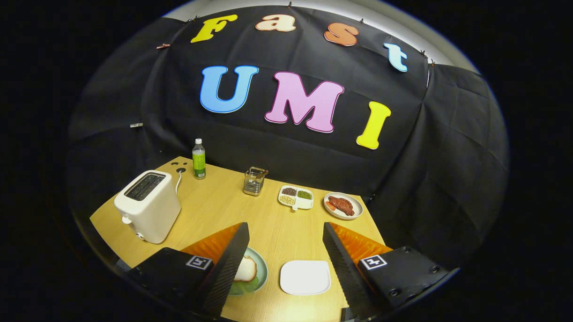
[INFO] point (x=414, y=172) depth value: 27.0 inches
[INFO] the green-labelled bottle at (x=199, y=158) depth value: 24.8 inches
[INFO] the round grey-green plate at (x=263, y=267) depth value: 12.0 inches
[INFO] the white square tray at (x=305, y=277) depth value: 11.3 inches
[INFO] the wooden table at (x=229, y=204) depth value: 21.8 inches
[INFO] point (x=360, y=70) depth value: 22.9 inches
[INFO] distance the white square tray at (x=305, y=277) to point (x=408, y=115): 39.7 inches
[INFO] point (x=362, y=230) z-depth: 20.1 inches
